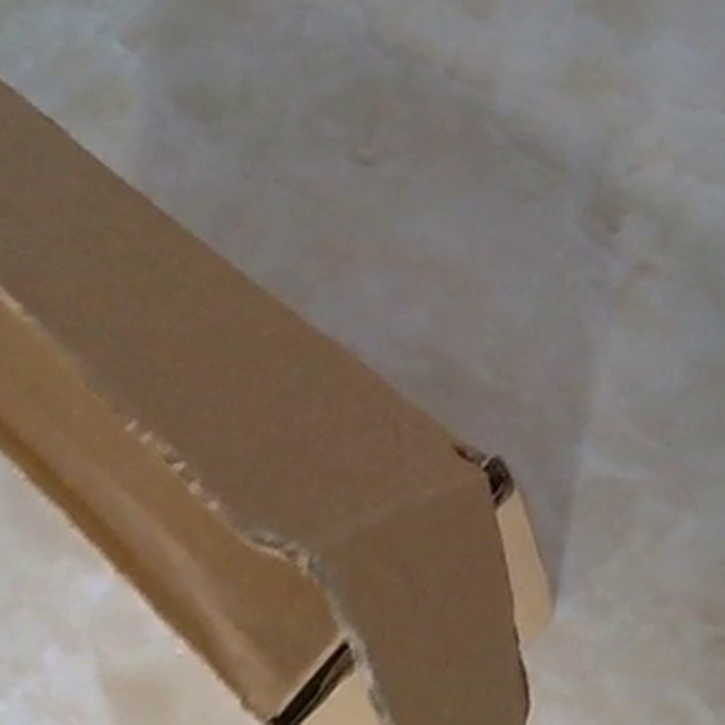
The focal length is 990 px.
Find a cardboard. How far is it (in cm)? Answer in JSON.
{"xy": [331, 550], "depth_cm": 10.8}
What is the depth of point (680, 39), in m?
0.328
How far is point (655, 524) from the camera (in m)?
0.287
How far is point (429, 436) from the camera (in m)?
0.142
